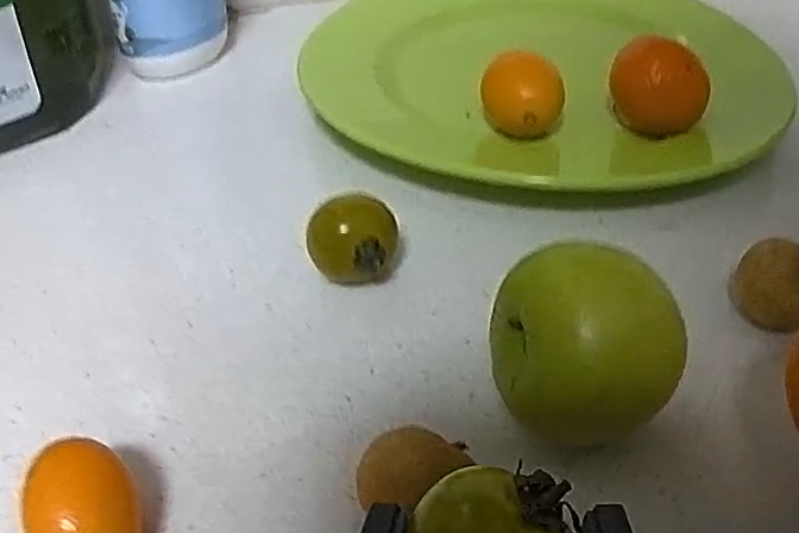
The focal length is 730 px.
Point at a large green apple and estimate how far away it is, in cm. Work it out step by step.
Location: (585, 328)
Edges: (588, 243), (588, 445)
Span in pixels = 445 - 243 = 202 px
Actual span ~ 4.7 cm
Distance from the camera = focal length * actual span / span in pixels = 730 * 4.7 / 202 = 17.0 cm
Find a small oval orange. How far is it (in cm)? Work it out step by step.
Location: (518, 87)
Edges: (481, 84), (563, 104)
Span in pixels = sqrt((563 - 481)**2 + (104 - 84)**2) = 84 px
Actual span ~ 3.2 cm
Distance from the camera = focal length * actual span / span in pixels = 730 * 3.2 / 84 = 27.8 cm
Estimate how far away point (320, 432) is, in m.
0.189
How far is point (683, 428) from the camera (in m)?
0.192
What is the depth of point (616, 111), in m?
0.276
